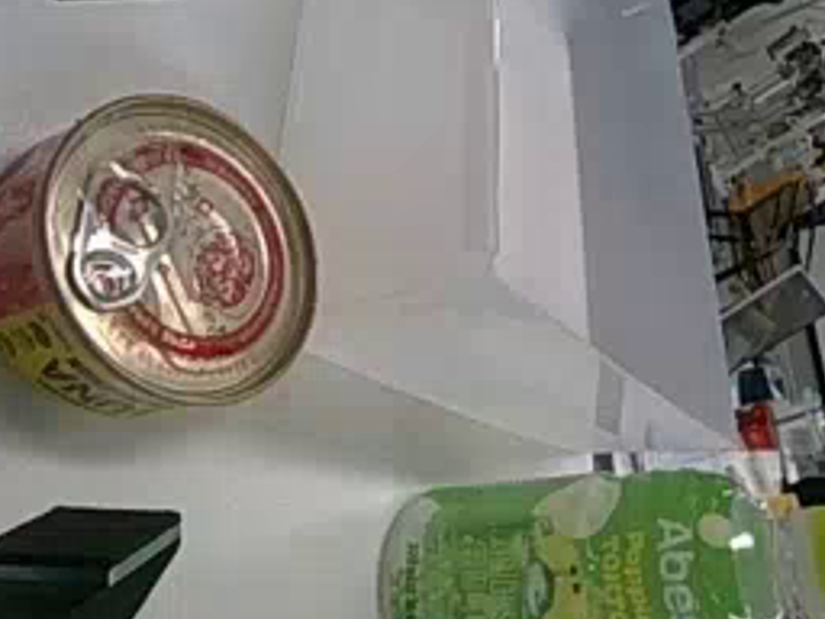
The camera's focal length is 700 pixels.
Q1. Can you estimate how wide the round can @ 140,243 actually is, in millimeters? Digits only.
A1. 79

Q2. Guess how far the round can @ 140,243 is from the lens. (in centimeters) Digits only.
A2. 15.9

